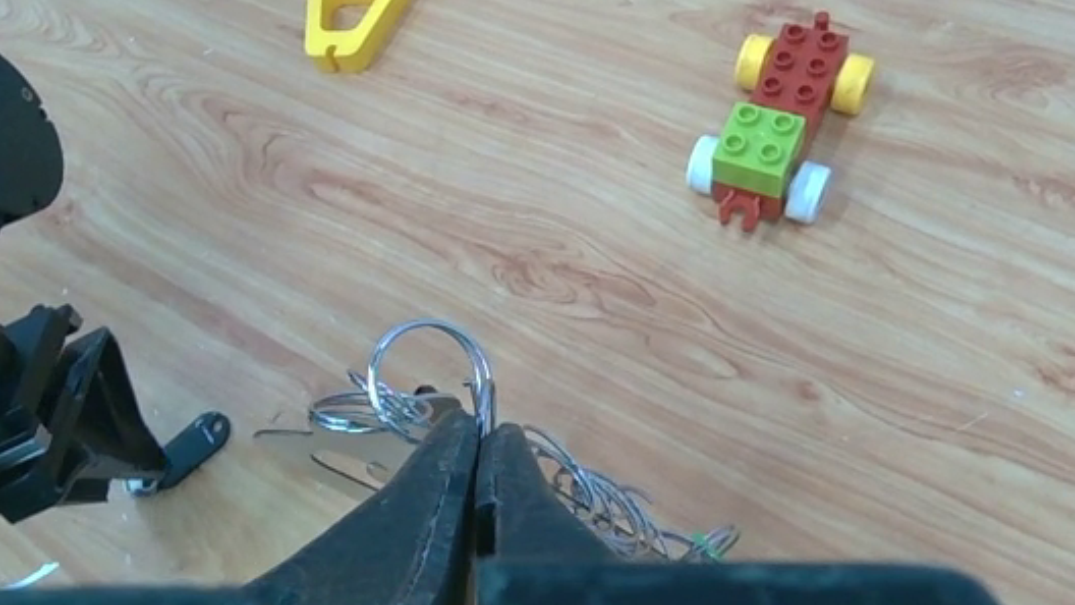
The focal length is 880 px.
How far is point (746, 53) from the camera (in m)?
0.43
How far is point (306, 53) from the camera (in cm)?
53.1
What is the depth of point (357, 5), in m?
0.53
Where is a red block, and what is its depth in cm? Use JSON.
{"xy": [809, 49], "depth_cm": 41.6}
